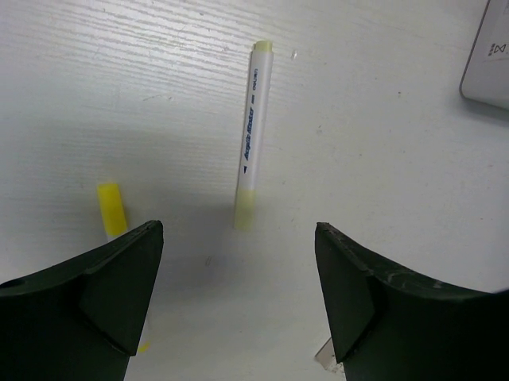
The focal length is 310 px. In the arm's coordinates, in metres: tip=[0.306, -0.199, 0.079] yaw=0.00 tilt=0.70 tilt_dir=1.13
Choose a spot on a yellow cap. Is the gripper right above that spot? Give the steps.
Yellow cap: at (108, 192)
Spot straight below the gripper: (208, 194)
Offset right in the image ≈ -0.061 m
Offset up in the image ≈ 0.008 m
Image right, in the arm's axes = (cos(yaw), sin(yaw)) = (cos(0.00), sin(0.00)) = (1.000, 0.000)
Image up, in the arm's axes = (-sin(yaw), cos(yaw)) = (0.000, 1.000)
Move = offset right * image right + offset up * image up = -0.061 * (1.000, 0.000) + 0.008 * (0.000, 1.000) = (-0.061, 0.008) m
New position = tip + move = (0.306, -0.199) + (-0.061, 0.008) = (0.245, -0.191) m
Length of the move = sqrt((-0.061)^2 + 0.008^2) = 0.062 m
Lined up (within 0.02 m)? 0.062 >= 0.02, so no
